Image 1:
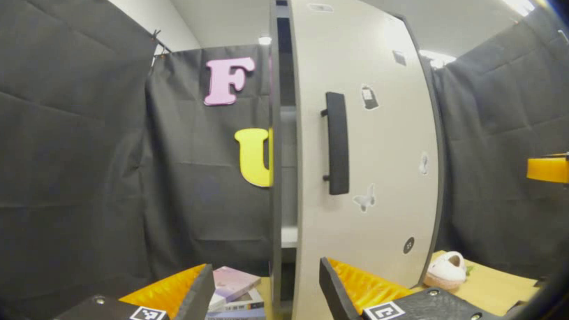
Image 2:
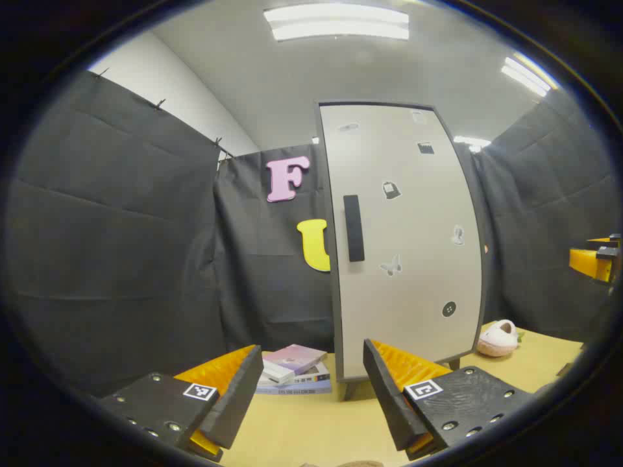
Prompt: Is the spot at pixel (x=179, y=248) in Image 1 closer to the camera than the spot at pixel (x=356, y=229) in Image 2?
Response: Nope.

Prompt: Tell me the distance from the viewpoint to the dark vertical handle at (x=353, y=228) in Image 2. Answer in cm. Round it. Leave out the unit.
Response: 45

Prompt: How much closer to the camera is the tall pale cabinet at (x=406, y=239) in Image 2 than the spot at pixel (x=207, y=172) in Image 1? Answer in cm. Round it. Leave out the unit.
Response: 61

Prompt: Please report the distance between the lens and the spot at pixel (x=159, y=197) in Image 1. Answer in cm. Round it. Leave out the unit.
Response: 100

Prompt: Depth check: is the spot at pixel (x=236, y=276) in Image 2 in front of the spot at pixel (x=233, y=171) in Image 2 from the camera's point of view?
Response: Yep.

